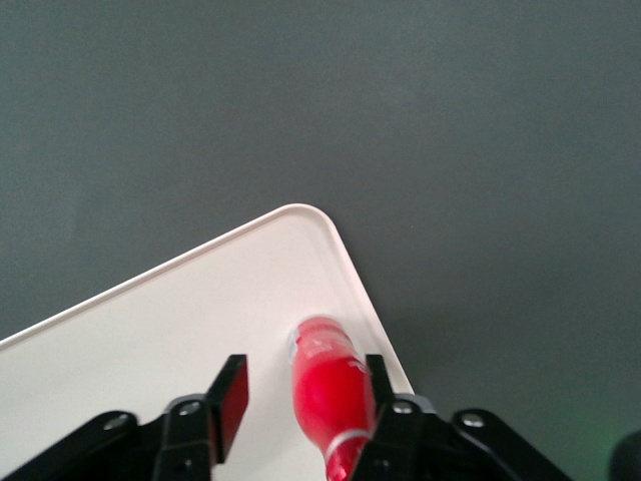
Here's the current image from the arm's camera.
| viewer distance to the point at column 47, row 302 | 306 mm |
| the point at column 605, row 225 observed depth | 376 mm |
| the point at column 439, row 82 distance from viewpoint | 347 mm |
| the bottle located at column 326, row 387 depth value | 184 mm |
| closer: the point at column 573, row 178 or the point at column 37, row 107 | The point at column 37, row 107 |
